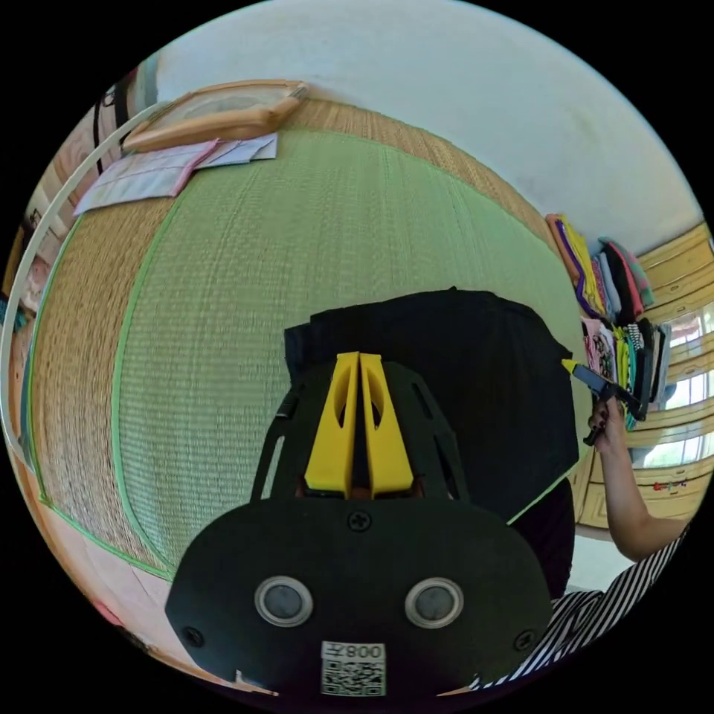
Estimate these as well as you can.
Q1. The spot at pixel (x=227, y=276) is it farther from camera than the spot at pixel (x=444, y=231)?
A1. nope

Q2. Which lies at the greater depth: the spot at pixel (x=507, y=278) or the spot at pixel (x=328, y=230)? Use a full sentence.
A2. Depth comparison of the spot at pixel (x=507, y=278) and the spot at pixel (x=328, y=230): the farther is the spot at pixel (x=507, y=278).

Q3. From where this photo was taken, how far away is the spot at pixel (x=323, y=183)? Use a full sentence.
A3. Measured from the camera, the spot at pixel (x=323, y=183) is 371 mm away.

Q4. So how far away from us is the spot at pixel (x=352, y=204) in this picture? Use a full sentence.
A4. The distance from the camera to the spot at pixel (x=352, y=204) comes out to 384 mm.

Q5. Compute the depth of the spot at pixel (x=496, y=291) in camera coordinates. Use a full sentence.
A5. From where the picture was taken, the spot at pixel (x=496, y=291) is about 476 mm away.

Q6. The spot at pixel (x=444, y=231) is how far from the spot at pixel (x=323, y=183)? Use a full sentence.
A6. Taking depth into account, the spot at pixel (x=323, y=183) and the spot at pixel (x=444, y=231) are 319 mm apart.

